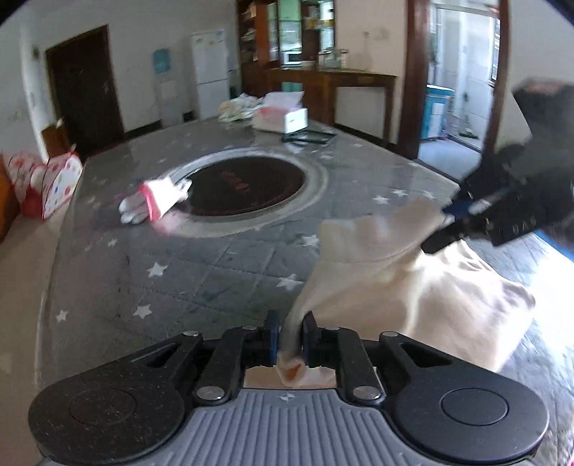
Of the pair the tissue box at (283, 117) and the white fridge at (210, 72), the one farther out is the white fridge.
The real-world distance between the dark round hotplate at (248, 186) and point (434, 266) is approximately 12 inches.
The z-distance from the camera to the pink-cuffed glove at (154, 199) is 13 inches.
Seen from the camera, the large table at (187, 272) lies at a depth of 11 inches.
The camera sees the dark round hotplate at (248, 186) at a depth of 17 inches.
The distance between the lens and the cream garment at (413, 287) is 8 inches.
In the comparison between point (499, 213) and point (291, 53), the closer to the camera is point (499, 213).
